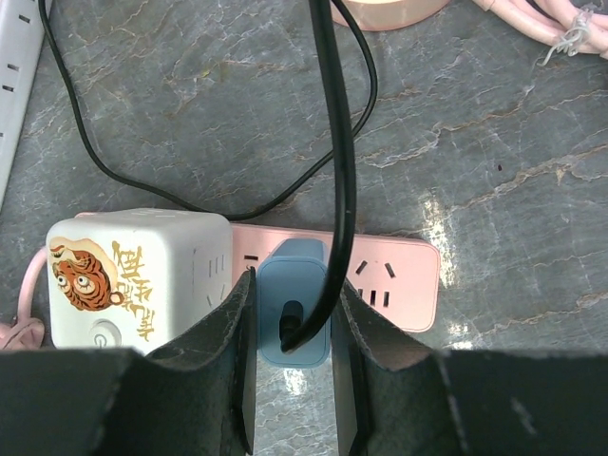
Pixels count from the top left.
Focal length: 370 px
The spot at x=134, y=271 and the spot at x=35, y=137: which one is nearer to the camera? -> spot at x=134, y=271
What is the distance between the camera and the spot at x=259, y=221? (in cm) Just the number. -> 21.7
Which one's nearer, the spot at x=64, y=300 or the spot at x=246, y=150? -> spot at x=64, y=300
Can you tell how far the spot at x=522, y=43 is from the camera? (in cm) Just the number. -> 18.3
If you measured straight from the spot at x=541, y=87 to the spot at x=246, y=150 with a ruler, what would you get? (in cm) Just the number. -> 15.7
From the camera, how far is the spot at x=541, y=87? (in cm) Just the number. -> 18.4
